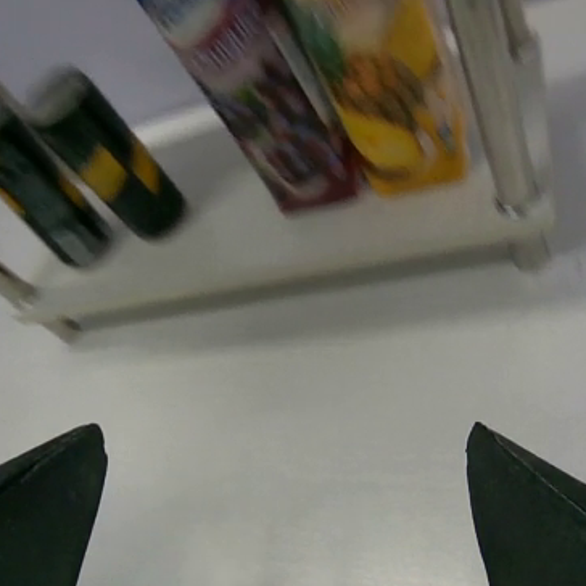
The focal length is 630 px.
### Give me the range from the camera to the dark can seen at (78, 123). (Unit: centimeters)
45.6

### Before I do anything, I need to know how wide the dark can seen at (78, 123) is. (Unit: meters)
0.052

